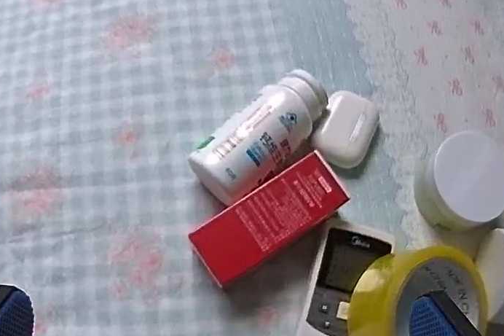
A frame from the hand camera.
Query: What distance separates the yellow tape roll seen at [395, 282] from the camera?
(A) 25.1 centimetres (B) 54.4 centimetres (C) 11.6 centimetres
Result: A
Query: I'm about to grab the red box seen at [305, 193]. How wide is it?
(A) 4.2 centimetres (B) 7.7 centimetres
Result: A
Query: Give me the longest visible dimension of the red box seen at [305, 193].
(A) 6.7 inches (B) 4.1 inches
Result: B
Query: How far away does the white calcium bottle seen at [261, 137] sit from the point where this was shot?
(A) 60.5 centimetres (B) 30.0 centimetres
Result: B
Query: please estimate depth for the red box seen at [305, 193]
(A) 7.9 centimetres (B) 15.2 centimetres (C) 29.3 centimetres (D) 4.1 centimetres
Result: C
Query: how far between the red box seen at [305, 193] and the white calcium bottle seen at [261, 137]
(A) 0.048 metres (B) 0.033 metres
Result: A
